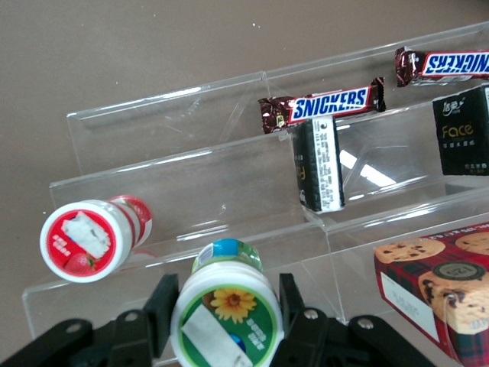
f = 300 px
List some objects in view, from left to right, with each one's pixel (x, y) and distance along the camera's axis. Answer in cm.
clear acrylic display rack: [200, 158]; 36.5 cm
Snickers bar: [278, 113]; 32.9 cm
Snickers bar: [415, 67]; 32.6 cm
red cookie box: [439, 282]; 15.6 cm

